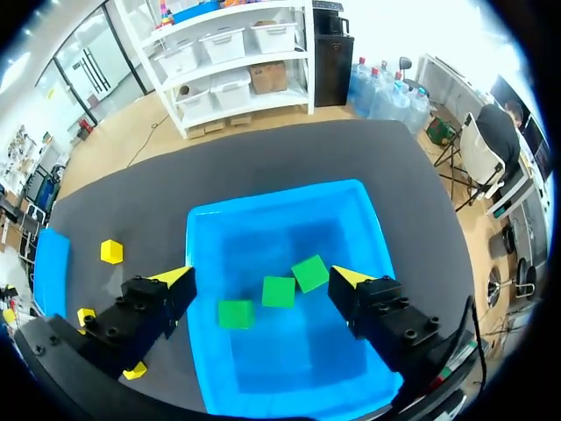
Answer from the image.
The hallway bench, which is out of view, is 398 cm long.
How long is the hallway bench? The hallway bench is 398 cm long.
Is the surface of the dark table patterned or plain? It looks plain, with no obvious pattern.
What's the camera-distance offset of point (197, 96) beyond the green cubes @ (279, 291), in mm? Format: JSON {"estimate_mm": 937}
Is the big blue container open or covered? It's open.
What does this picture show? Two black gripper arms with yellow tips reach over a blue bin holding green cubes on a dark table, with yellow blocks to the left and a room with shelves and desks behind.
